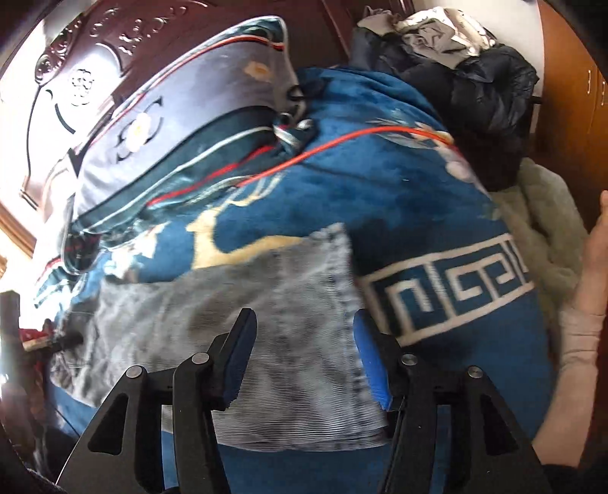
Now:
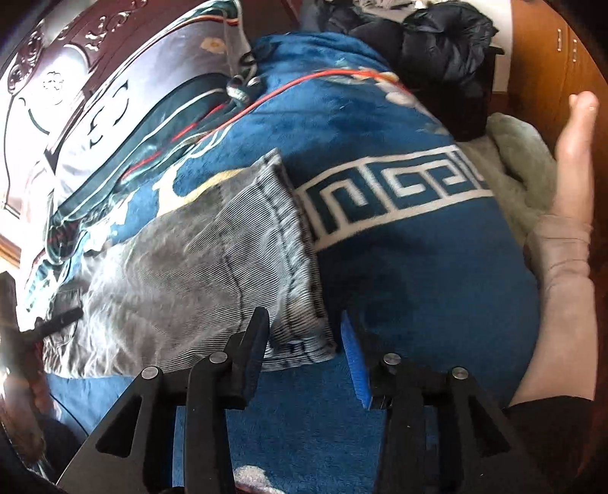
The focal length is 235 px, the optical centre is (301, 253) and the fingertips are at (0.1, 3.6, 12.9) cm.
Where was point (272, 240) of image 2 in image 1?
[336, 334]
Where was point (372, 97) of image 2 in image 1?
[434, 168]
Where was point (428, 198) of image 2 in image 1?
[483, 301]
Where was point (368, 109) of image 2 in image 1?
[432, 185]
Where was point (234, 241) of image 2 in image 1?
[292, 323]
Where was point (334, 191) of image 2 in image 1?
[402, 292]
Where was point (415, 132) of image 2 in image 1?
[476, 219]
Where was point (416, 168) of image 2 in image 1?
[475, 266]
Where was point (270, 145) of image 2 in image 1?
[331, 215]
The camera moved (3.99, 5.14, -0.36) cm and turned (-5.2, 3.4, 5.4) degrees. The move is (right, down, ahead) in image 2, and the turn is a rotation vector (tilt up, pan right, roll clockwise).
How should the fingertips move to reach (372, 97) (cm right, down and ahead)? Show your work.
Match in image 1: (434, 168)
Lens distortion: too large to triangulate
Estimated depth ~ 20.6 cm
Right of the camera ~ 7.8 cm
Down from the camera ~ -17.1 cm
Offset = (right, down, depth) - fingertips = (7.8, -17.1, 20.6) - (0.1, 3.6, 12.9) = (7.7, -20.7, 7.7) cm
Between the fingers? no
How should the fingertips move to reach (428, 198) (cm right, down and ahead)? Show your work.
Match in image 1: (483, 301)
Lens distortion: too large to triangulate
Estimated depth ~ 15.1 cm
Right of the camera ~ 9.4 cm
Down from the camera ~ -4.1 cm
Offset = (right, down, depth) - fingertips = (9.4, -4.1, 15.1) - (0.1, 3.6, 12.9) = (9.3, -7.7, 2.2) cm
Between the fingers? no
